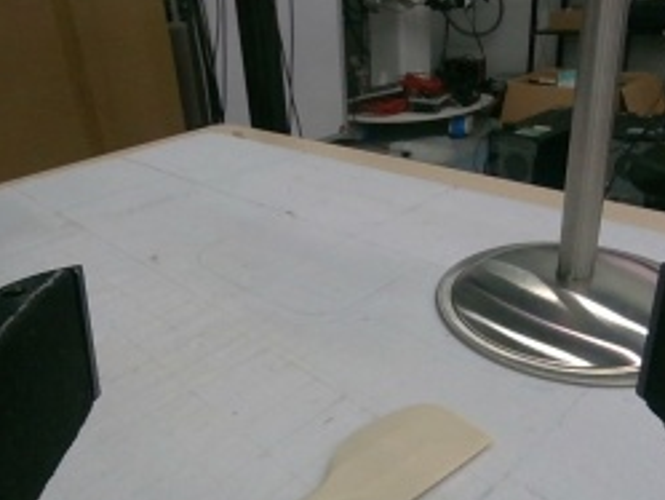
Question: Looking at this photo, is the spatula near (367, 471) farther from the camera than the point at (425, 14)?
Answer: No.

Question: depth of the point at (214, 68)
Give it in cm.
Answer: 158.3 cm.

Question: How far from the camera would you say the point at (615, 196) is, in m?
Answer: 1.660 m.

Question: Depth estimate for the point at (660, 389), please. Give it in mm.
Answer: 92 mm.

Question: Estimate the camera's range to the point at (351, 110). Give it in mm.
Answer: 3051 mm.

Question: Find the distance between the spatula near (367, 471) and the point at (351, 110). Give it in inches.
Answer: 115.7 in.

